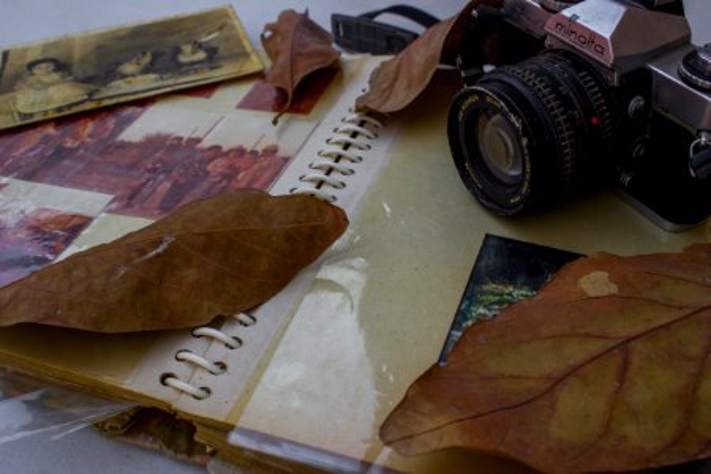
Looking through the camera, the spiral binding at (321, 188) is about 46.6 centimetres away.
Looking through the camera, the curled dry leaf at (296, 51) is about 52.6 centimetres away.
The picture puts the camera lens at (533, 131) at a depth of 41.8 centimetres.
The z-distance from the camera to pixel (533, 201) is 42.9 centimetres.
